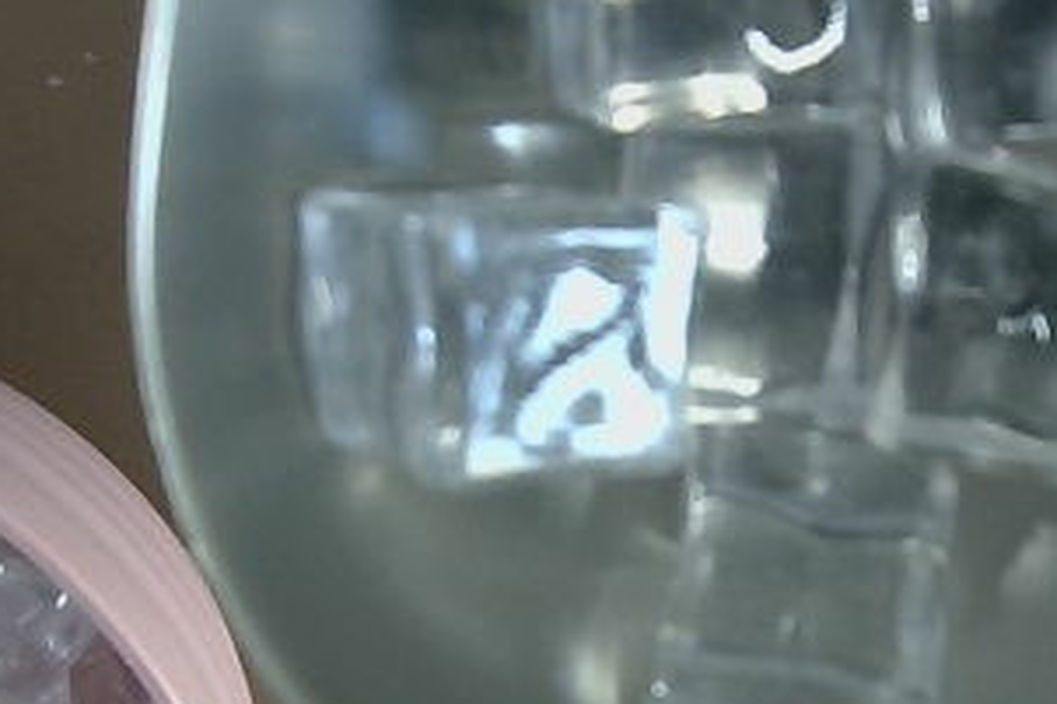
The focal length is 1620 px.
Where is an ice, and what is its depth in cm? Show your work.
Pixel: (491, 334)
Endpoints: (302, 337), (684, 337)
Size in the image = 684 - 302 = 382 px
Actual size ~ 2.5 cm
Depth = focal length * actual size / size in the image = 1620 * 2.5 / 382 = 10.6 cm
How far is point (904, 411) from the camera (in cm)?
10.6
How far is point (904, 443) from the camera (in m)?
0.106
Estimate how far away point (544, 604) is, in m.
0.109
